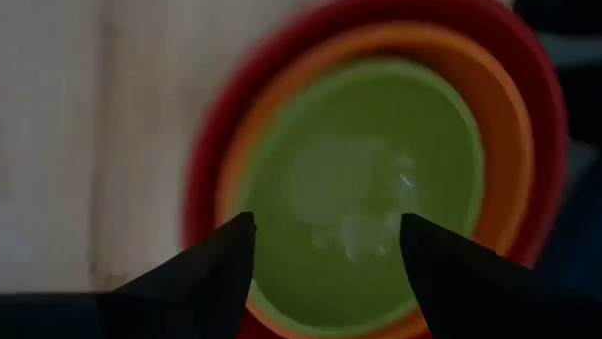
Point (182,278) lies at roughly 6.2 centimetres from the camera.
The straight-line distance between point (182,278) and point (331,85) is 14.8 centimetres.
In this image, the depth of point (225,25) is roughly 24.2 centimetres.
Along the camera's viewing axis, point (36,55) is 21.3 centimetres out.
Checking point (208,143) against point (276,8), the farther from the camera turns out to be point (276,8).
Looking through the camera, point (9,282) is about 24.2 centimetres away.
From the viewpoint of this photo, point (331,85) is 18.6 centimetres away.
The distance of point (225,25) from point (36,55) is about 12.5 centimetres.
